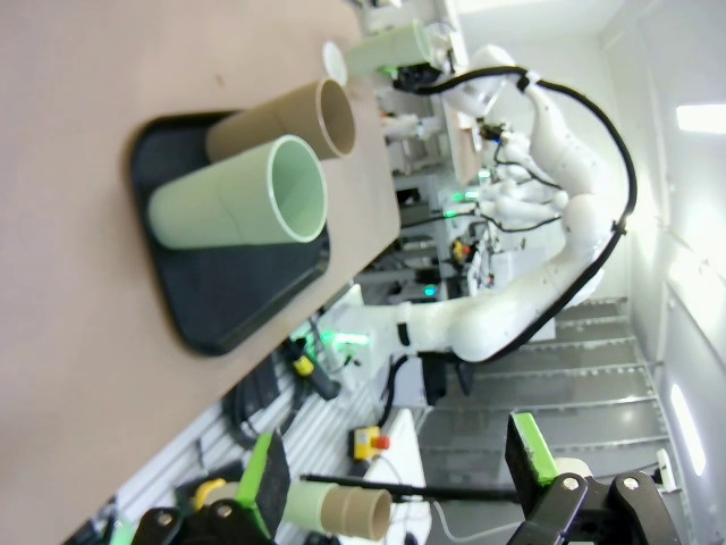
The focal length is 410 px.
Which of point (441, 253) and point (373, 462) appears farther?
point (441, 253)

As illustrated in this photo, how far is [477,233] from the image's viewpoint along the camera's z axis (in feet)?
8.360

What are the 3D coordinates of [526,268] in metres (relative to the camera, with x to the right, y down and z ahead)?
(1.001, -0.063, 2.381)

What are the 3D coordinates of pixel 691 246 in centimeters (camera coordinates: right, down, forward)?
(301.2, -29.2, 291.7)

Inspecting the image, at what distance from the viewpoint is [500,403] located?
4066mm

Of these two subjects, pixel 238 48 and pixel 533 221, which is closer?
pixel 238 48

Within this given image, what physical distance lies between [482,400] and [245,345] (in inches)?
163.80

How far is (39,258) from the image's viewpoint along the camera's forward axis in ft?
0.837

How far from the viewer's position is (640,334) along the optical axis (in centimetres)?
407.0

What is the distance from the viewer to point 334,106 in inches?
16.78

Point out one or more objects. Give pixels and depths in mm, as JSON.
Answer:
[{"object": "tray", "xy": [228, 296], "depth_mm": 461}]

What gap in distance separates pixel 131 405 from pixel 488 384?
4477mm

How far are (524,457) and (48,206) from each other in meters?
0.361

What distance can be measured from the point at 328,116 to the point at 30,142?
30.8 centimetres

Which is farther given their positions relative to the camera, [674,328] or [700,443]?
[674,328]

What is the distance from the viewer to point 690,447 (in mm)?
2339

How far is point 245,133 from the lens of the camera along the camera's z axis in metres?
0.406

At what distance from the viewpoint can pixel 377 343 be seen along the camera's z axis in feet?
3.070
